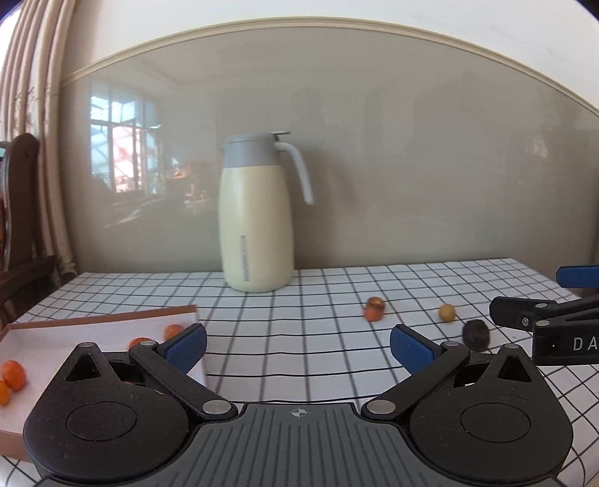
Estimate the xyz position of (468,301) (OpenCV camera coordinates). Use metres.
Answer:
(0.286, 0.073, 0.412)

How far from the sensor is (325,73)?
49.4 cm

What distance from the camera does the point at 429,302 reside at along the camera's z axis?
423 millimetres

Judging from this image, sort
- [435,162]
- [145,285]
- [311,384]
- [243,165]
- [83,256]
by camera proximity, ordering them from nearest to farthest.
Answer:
[311,384]
[243,165]
[145,285]
[435,162]
[83,256]

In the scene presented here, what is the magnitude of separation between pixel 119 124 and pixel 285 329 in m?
0.60

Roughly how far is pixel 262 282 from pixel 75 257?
0.58 m

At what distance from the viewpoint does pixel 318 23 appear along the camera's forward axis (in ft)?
1.49

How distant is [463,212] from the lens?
58.6cm

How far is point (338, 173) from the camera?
55.9 cm

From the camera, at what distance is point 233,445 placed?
0.05 m

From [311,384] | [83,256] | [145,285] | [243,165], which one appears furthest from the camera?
[83,256]

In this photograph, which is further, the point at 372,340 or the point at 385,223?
the point at 385,223

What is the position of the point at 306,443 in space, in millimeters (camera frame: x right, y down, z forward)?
(1, 38, 49)

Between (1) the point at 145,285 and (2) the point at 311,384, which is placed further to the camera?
(1) the point at 145,285

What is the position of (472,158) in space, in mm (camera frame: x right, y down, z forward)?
(412, -239, 547)

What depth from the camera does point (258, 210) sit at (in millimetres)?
443

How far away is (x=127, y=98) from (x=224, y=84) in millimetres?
247

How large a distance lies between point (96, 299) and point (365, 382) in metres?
0.50

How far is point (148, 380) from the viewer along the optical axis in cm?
7.4

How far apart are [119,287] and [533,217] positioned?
1063 mm

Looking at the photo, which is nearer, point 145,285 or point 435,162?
point 145,285

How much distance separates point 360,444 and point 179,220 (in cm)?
61.6

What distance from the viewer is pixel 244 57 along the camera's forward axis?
0.48 meters
